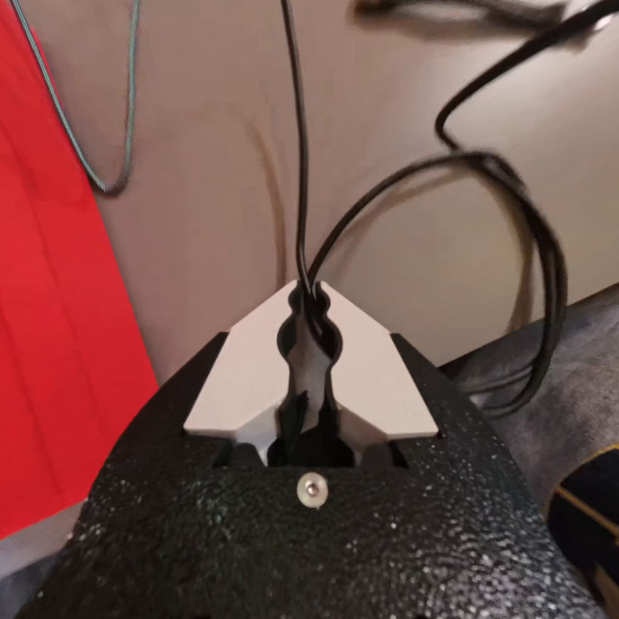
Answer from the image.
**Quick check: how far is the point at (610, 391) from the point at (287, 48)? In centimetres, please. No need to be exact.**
~29 centimetres

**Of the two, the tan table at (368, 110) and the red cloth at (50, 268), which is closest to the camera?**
The red cloth is the nearer one.

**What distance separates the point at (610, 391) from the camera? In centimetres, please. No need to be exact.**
The point at (610, 391) sits about 16 centimetres away.

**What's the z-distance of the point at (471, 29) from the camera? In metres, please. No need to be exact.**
Estimated at 0.16 metres.

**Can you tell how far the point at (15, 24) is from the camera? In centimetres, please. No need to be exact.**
About 16 centimetres.

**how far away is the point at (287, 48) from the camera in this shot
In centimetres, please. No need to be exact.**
16 centimetres or so.

